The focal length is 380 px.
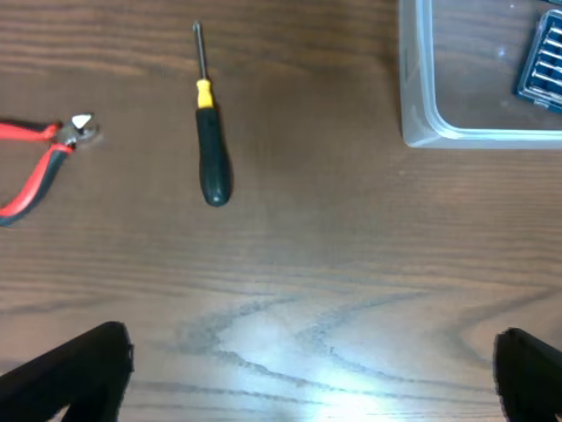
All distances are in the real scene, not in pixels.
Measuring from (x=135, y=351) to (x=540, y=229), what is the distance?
34.9cm

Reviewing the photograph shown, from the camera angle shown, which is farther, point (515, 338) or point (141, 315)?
point (141, 315)

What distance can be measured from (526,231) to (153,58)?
1.118 ft

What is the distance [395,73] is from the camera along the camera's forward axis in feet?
1.013

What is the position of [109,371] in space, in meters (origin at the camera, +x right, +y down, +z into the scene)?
(-0.039, 0.037, 0.091)

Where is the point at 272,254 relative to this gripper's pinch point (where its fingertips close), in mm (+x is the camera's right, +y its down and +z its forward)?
(-14, 2, 217)

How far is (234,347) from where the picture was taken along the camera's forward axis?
1.024 feet

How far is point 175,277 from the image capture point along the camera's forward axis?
1.037ft

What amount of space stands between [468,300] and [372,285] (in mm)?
82

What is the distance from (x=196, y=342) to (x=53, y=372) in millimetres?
254

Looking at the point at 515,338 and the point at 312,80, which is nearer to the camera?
the point at 515,338

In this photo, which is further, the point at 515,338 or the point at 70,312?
the point at 70,312

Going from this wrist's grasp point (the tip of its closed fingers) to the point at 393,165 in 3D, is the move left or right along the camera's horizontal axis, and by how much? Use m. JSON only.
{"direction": "right", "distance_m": 0.086}

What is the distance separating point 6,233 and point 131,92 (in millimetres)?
152

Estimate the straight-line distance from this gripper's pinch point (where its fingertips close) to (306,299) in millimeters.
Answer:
219

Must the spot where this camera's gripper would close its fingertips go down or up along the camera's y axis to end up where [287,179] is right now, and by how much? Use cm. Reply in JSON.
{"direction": "up", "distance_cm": 5.9}

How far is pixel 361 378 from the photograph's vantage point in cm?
30.6

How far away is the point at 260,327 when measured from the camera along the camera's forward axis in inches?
12.25

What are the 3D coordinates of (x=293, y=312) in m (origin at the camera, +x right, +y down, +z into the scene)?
(0.011, 0.082, 0.310)

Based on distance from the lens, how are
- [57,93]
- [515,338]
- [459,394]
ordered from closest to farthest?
1. [515,338]
2. [459,394]
3. [57,93]

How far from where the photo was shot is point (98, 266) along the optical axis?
319 millimetres

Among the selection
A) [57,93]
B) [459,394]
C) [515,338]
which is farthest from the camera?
[57,93]

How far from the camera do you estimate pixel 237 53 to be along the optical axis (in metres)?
0.316

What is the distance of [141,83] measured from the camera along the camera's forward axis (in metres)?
0.320

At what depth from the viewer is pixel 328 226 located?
12.20 inches

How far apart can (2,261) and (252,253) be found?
20.0cm

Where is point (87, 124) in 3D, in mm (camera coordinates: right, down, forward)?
(-156, -70, 322)
